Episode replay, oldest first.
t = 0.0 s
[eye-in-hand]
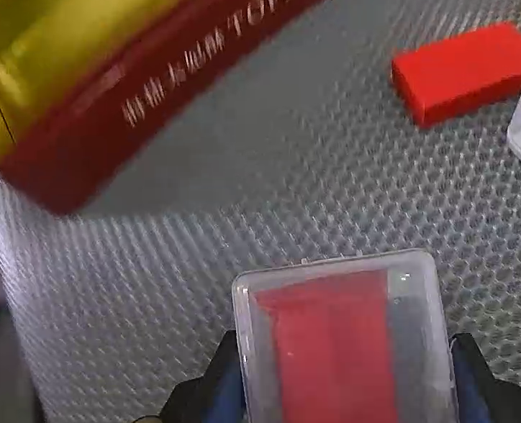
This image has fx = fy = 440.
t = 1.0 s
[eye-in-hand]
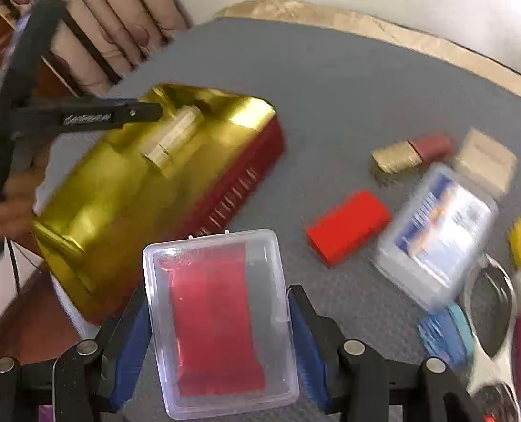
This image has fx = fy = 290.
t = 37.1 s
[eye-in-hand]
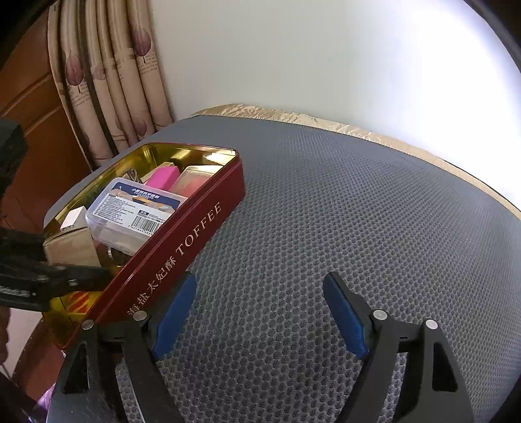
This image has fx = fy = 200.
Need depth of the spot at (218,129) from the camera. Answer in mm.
Approx. 404 millimeters
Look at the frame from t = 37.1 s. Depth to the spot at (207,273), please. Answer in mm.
Approx. 168 millimeters
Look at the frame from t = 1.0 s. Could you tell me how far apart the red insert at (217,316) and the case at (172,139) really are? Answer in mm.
Approx. 250 millimeters
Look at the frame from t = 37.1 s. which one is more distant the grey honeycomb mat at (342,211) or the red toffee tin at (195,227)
The grey honeycomb mat
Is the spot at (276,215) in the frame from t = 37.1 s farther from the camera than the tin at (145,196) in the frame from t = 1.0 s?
No
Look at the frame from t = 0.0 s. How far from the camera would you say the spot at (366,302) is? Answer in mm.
Approx. 108 millimeters
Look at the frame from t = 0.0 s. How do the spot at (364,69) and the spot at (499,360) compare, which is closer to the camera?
The spot at (499,360)
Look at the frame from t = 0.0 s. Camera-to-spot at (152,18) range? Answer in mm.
Approx. 161 millimeters
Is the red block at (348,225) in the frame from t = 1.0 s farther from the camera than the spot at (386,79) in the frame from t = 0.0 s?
Yes
